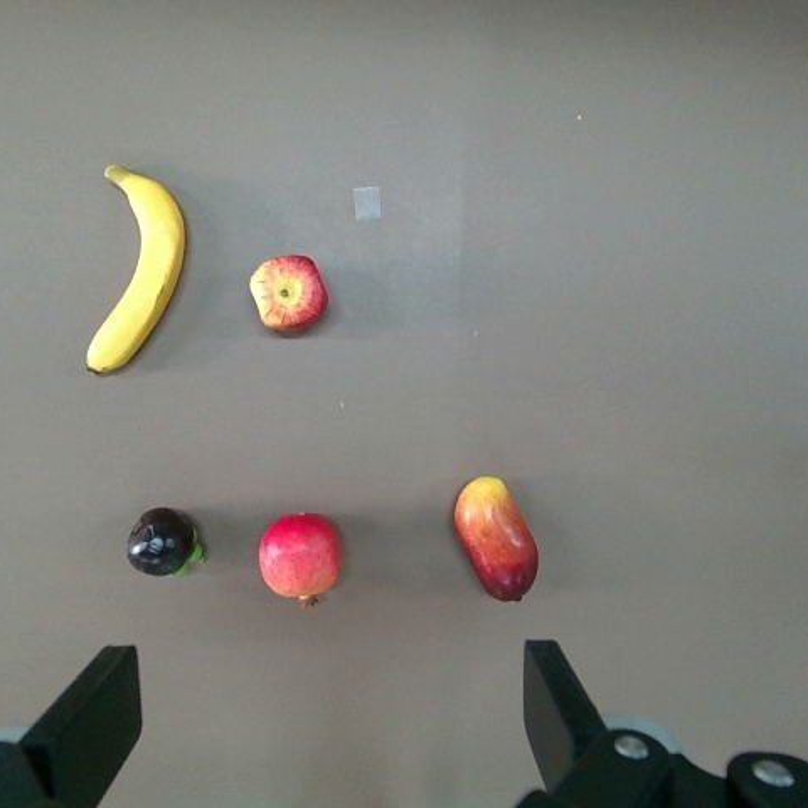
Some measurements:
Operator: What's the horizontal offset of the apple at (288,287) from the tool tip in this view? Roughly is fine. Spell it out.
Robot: Left seven centimetres.
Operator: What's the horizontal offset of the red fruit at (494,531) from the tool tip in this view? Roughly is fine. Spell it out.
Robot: Right twelve centimetres.
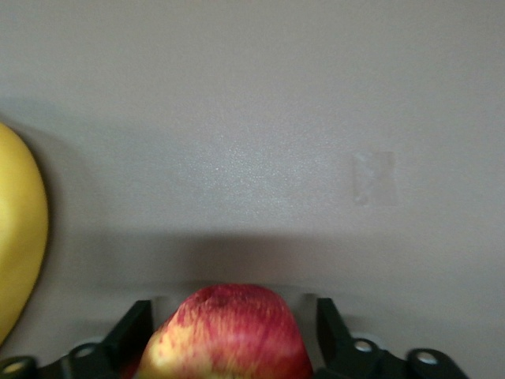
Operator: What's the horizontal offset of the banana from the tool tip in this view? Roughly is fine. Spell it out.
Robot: Left ten centimetres.
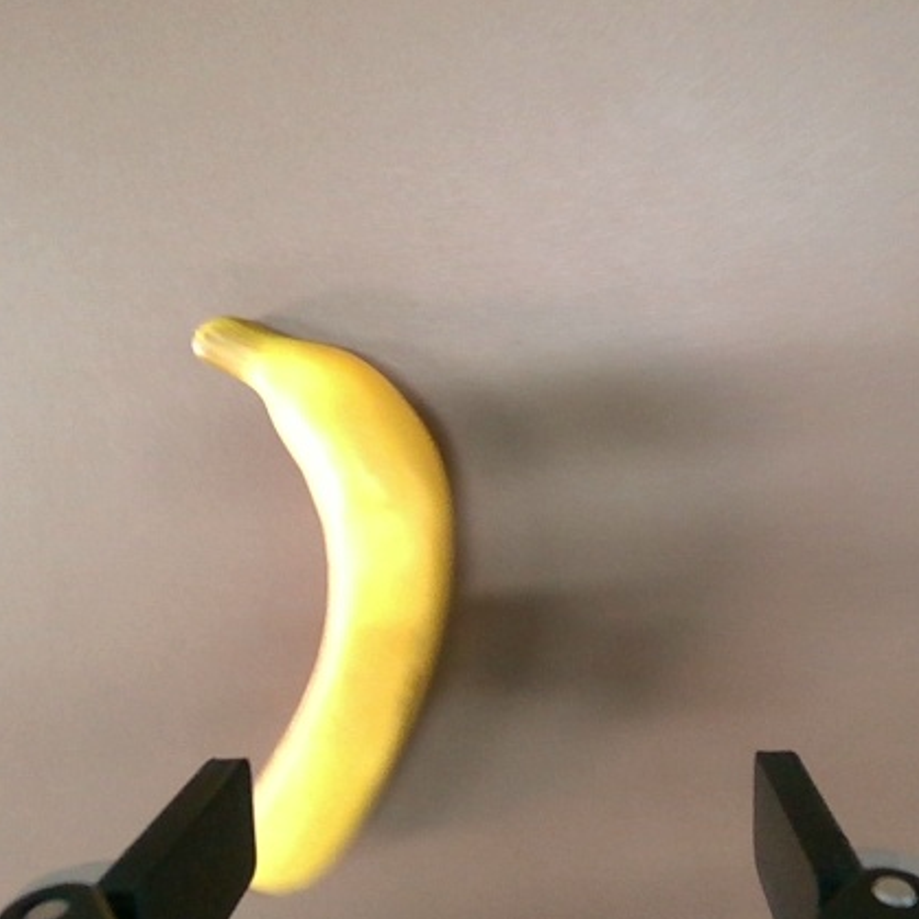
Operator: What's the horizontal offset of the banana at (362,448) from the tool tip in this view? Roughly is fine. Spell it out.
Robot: Left five centimetres.
